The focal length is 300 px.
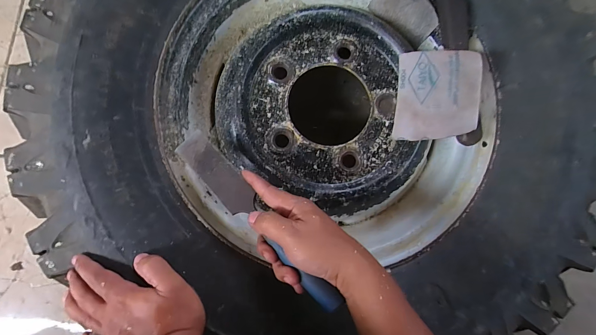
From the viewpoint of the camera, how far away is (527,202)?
363 millimetres

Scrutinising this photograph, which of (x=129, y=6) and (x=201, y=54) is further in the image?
(x=201, y=54)

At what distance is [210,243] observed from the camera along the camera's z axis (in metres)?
0.349

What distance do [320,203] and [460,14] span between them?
31.7cm

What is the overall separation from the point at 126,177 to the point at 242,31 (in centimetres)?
26.4

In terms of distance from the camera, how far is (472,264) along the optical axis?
348mm

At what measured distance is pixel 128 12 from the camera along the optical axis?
358mm

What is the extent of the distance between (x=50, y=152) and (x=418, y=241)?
45.2 centimetres

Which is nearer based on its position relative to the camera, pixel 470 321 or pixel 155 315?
pixel 155 315

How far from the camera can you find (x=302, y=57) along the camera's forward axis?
421 millimetres

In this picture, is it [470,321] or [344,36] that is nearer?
[470,321]

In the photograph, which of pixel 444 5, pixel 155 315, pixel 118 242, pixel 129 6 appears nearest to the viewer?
pixel 155 315

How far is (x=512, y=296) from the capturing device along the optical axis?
1.133 feet

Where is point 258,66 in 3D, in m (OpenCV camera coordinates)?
(-0.055, -0.141, 0.414)

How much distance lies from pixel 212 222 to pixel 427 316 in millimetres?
275

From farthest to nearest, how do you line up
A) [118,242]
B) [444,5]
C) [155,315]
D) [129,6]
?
[444,5], [129,6], [118,242], [155,315]

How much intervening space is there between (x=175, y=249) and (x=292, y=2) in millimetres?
385

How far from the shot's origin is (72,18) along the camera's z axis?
1.142ft

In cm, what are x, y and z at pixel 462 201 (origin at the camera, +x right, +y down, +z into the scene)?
(21.4, 4.4, 38.5)

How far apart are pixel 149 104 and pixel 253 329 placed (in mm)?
292

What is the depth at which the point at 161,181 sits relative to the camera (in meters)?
0.354

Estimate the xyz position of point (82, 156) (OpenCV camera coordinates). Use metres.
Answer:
(-0.240, -0.013, 0.329)

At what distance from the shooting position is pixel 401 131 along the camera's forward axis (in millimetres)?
400
